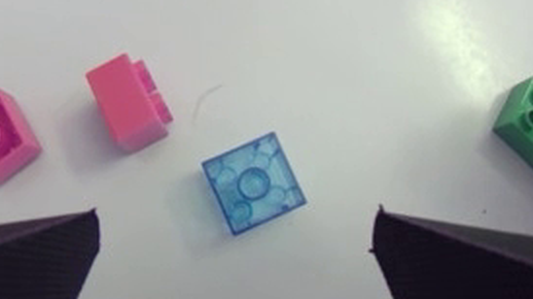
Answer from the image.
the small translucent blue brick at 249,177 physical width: 1.2 in
